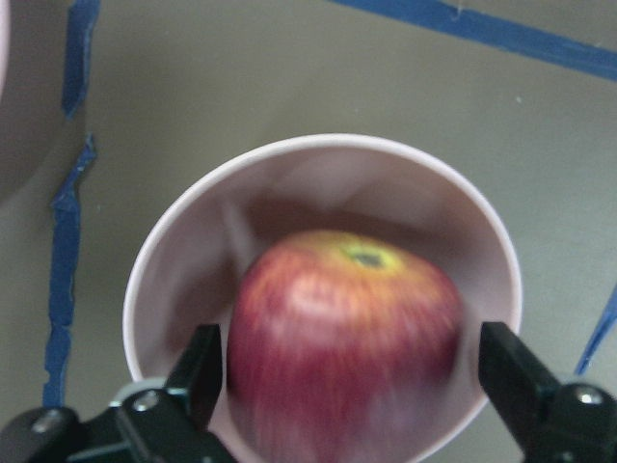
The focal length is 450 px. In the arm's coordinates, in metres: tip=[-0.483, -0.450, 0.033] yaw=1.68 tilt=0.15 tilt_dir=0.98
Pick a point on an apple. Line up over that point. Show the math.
Apple: pixel (345, 325)
Going straight down, the gripper lands at: (348, 339)
Gap right in the picture ≈ -0.006 m
Gap up in the picture ≈ 0.022 m
Picture right, in the arm's axes = (cos(yaw), sin(yaw)) = (cos(1.68), sin(1.68)) = (-0.109, 0.994)
Picture up, in the arm's axes = (-sin(yaw), cos(yaw)) = (-0.994, -0.109)
Move = gap right × picture right + gap up × picture up = -0.006 × (-0.109, 0.994) + 0.022 × (-0.994, -0.109) = (-0.021, -0.008) m
Target = tip + move = (-0.483, -0.450) + (-0.021, -0.008) = (-0.504, -0.458) m
Length of the move = √((-0.021)² + (-0.008)²) = 0.022 m
Lined up before the move (within 0.02 m)? 0.022 ≥ 0.02, so no
